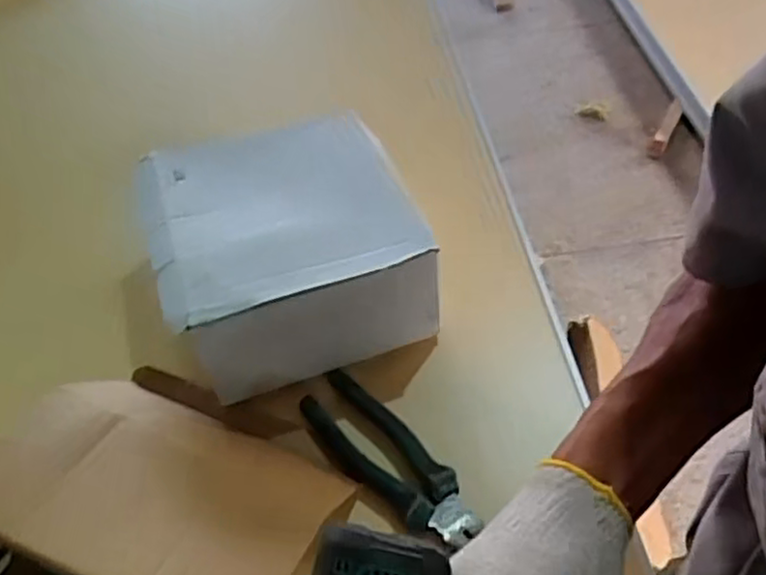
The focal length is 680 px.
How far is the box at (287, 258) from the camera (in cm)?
59.9
